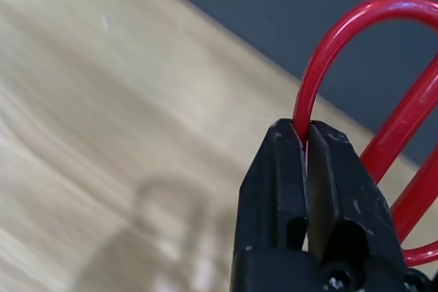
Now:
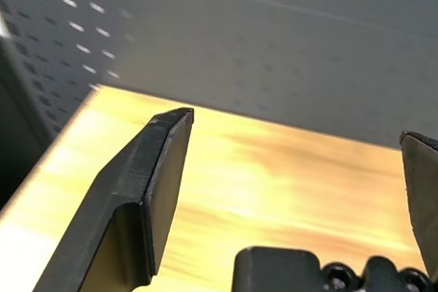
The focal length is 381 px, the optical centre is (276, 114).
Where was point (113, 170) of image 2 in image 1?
on the gripper
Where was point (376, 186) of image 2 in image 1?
hidden
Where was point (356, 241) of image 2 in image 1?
hidden
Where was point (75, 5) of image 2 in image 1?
out of view
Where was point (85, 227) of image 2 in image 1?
on the gripper
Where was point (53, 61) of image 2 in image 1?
out of view
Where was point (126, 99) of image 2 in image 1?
out of view
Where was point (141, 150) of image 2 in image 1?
on the gripper
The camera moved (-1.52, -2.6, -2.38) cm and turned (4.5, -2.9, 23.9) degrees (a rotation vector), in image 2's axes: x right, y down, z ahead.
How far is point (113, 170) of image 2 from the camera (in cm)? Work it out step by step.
Match in image 1: it moves with the camera, so can't triangulate
Estimated depth ≈ 9.0 cm
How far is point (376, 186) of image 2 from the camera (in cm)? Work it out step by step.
Match in image 1: hidden, so can't triangulate
Estimated depth ≈ 31.1 cm
